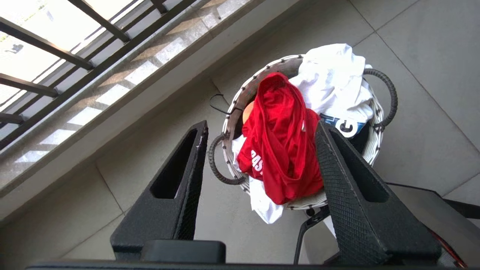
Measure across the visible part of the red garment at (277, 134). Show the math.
Physical span ≈ 29.1 cm
Edges: (275, 72), (281, 204)
Span in pixels = √((281 − 275)² + (204 − 72)²) = 132 px
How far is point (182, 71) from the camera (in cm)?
84.3
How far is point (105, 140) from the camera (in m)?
0.978
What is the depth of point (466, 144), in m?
0.843
